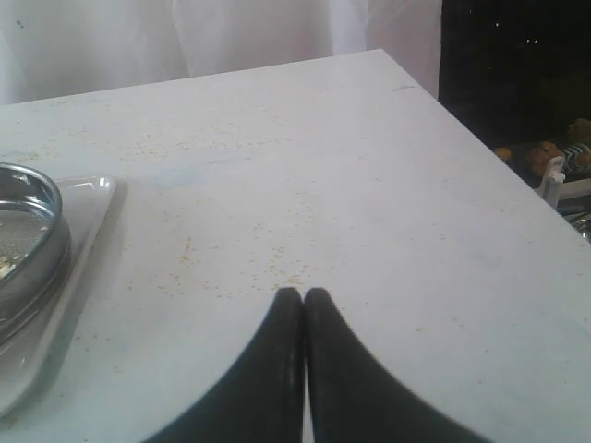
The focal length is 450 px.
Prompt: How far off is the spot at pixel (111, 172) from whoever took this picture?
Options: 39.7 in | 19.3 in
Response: 19.3 in

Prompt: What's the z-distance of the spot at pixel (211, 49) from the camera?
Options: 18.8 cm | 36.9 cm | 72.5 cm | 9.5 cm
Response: 72.5 cm

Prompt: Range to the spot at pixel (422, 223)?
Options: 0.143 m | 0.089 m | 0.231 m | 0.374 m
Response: 0.374 m

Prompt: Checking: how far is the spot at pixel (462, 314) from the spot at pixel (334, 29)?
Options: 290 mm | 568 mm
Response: 568 mm

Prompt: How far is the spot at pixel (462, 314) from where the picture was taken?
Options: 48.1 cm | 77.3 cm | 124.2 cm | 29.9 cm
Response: 29.9 cm

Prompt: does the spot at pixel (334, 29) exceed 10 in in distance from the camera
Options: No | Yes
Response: Yes

